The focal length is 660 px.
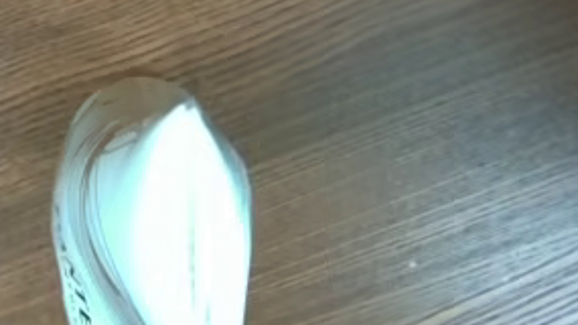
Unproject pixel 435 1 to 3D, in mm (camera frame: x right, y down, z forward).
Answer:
(56, -63, 266)

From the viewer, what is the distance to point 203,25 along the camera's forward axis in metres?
0.244

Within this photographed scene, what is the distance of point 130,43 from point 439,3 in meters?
0.121

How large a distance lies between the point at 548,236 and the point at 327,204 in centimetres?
10.1

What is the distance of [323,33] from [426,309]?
0.127 m

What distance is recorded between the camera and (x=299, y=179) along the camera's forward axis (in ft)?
0.876

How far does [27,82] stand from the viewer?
0.756 ft

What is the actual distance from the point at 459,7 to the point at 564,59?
5.2 centimetres

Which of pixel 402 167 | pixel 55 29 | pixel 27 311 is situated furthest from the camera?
pixel 402 167

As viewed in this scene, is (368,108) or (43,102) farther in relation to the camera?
(368,108)

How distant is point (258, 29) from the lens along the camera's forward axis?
9.82 inches

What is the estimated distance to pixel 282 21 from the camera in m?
0.251

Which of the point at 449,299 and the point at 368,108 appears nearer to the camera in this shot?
the point at 368,108

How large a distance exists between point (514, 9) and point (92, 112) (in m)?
0.171

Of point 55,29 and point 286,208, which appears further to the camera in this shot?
point 286,208

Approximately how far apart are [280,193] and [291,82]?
45 millimetres

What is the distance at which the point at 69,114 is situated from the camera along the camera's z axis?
0.237 metres

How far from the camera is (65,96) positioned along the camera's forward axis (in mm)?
235

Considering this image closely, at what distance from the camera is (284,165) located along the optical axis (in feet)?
0.866

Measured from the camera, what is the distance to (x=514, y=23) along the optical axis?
0.277 meters

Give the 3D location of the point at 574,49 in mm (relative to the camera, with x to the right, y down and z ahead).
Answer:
(115, -47, 287)

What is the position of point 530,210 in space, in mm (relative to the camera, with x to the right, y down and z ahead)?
(100, 20, 298)

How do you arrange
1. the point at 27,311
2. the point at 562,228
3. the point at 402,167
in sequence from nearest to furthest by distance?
the point at 27,311, the point at 402,167, the point at 562,228
